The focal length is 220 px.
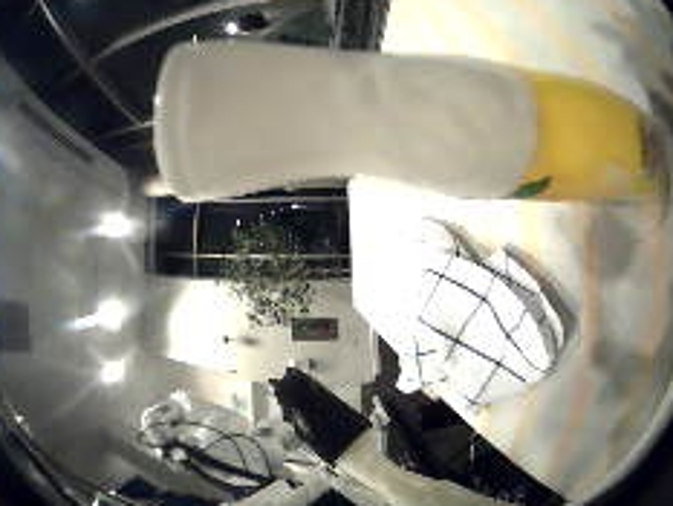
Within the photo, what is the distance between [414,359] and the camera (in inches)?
10.76

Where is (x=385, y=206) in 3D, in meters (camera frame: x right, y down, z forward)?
(0.159, -0.145, 0.687)

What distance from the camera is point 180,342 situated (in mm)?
3007

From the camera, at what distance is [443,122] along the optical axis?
0.04 metres

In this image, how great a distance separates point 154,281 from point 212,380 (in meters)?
1.91

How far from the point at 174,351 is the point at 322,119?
4.26 metres

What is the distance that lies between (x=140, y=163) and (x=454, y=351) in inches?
155.05

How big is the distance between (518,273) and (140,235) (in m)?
4.32

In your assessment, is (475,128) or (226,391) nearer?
(475,128)

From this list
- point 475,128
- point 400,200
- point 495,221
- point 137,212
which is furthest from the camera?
point 137,212

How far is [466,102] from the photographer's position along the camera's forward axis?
0.04 m

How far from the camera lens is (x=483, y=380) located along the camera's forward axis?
7.93 inches

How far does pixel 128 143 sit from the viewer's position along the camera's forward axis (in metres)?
2.00

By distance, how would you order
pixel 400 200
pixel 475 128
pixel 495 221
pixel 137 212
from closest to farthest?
1. pixel 475 128
2. pixel 495 221
3. pixel 400 200
4. pixel 137 212

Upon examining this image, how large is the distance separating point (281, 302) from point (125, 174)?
293.6 cm

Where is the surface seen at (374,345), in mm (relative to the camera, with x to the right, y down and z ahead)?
(596, 1484, 3434)

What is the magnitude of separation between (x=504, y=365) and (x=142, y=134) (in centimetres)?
374.9

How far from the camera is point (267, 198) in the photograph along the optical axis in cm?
353.0

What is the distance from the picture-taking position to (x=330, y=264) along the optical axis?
11.916ft

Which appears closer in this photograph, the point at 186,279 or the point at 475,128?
the point at 475,128

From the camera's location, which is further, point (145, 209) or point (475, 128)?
point (145, 209)

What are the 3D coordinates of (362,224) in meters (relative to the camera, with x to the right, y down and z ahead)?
(0.128, -0.139, 1.067)

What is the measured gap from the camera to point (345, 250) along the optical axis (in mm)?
3715
